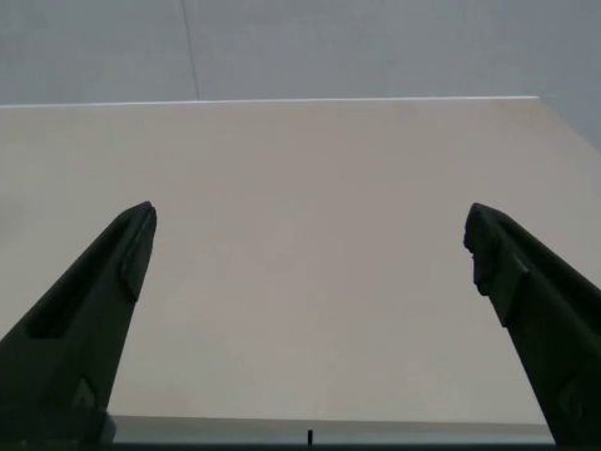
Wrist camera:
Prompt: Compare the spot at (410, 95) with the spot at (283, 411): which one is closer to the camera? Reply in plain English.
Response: Of the spot at (410, 95) and the spot at (283, 411), nearest the camera position is the spot at (283, 411).

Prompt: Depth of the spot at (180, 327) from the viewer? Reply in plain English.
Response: The distance from the camera to the spot at (180, 327) is 36.9 centimetres.

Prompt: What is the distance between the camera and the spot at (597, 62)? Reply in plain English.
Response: The distance between the lens and the spot at (597, 62) is 69.4 centimetres.

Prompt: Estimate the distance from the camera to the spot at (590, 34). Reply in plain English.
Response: Along the camera's viewing axis, the spot at (590, 34) is 66.5 centimetres out.

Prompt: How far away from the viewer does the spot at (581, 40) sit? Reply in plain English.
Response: Along the camera's viewing axis, the spot at (581, 40) is 67.0 centimetres out.

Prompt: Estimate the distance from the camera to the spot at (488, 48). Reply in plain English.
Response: In camera coordinates, the spot at (488, 48) has a depth of 68.0 centimetres.

